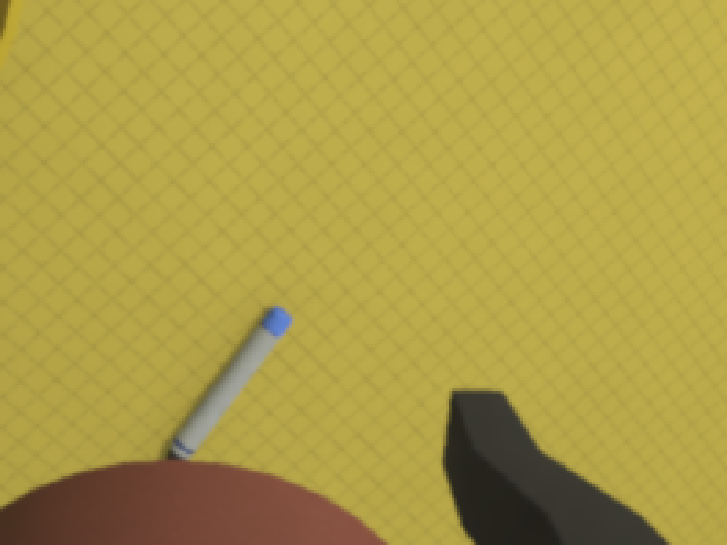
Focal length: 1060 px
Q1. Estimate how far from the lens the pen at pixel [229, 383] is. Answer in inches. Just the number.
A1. 15.9

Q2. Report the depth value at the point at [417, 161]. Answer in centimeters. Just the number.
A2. 40.3

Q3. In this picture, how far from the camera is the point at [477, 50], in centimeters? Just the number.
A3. 39.2

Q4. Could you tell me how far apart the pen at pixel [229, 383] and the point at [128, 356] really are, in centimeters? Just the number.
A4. 4.0

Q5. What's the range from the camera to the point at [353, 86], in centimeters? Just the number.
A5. 38.1

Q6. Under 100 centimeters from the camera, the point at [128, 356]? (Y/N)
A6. Y

